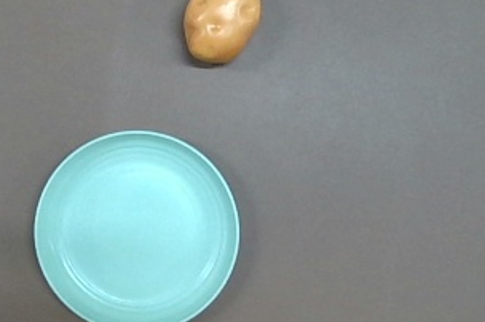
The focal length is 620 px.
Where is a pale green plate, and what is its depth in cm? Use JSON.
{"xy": [138, 222], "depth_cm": 60.8}
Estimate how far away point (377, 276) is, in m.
0.619
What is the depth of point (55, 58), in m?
0.607
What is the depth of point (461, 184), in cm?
61.2
